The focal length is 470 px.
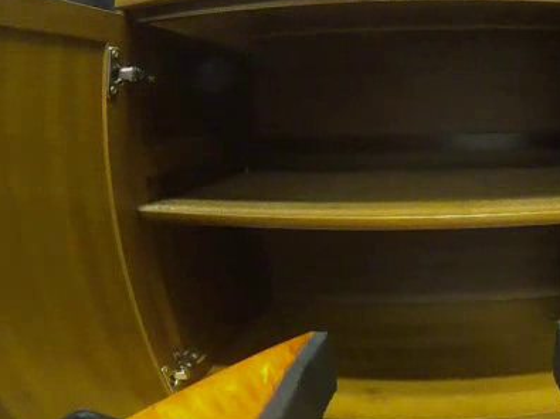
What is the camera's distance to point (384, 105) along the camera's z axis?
75.6cm

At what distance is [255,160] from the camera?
852mm

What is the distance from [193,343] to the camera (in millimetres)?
601

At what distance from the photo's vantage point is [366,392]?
576mm

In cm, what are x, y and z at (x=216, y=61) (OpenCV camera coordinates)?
(-10.8, -24.7, 66.0)

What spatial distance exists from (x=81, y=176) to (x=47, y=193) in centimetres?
4.7

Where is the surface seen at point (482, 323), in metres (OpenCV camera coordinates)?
(0.331, 0.235, 0.707)

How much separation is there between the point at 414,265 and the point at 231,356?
1.286 ft

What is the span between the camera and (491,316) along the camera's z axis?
725 millimetres

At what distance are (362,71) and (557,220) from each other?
1.638 ft

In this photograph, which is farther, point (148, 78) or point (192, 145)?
point (192, 145)

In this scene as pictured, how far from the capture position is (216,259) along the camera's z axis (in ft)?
2.289

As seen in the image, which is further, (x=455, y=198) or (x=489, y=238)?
(x=489, y=238)

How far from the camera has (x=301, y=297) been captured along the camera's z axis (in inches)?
36.00

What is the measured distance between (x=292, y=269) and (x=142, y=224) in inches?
17.66

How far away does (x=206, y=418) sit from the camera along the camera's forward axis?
4.26 inches

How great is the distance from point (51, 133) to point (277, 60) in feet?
1.695

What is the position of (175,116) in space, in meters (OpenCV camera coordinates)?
(-0.139, -0.127, 0.565)

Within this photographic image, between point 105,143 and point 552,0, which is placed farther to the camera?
point 105,143

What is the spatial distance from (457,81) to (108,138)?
0.572m

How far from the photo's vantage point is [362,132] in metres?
0.782

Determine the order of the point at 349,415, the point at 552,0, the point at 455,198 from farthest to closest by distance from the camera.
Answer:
the point at 349,415, the point at 455,198, the point at 552,0

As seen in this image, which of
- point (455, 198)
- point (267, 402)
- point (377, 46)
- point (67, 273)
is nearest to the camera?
point (267, 402)
